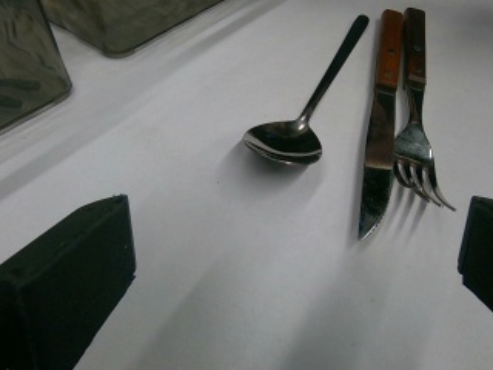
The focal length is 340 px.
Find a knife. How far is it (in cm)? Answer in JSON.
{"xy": [378, 153], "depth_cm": 16.7}
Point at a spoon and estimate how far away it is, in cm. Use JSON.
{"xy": [284, 141], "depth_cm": 15.7}
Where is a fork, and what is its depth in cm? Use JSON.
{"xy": [415, 171], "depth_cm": 16.5}
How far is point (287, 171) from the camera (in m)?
0.162
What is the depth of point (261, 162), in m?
0.163
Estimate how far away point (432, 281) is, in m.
0.138
